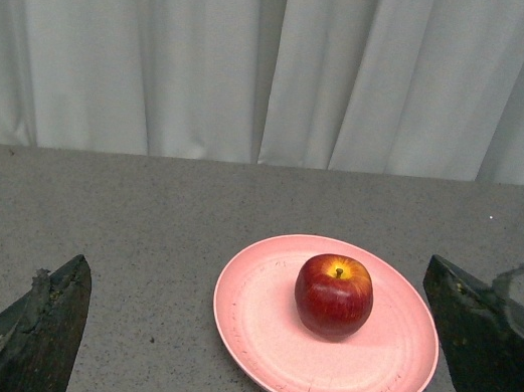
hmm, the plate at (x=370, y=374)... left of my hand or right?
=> Hmm, right.
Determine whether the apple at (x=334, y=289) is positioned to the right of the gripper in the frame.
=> yes
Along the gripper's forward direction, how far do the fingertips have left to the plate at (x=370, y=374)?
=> That'd be 166mm.
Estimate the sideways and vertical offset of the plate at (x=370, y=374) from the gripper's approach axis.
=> The gripper should go 138mm right and 274mm down.
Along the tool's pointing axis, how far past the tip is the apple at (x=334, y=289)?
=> About 204mm along the axis.
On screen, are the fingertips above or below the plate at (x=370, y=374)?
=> In the picture, the fingertips are above the plate at (x=370, y=374).
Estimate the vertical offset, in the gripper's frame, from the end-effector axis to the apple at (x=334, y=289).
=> The gripper should go 200mm down.
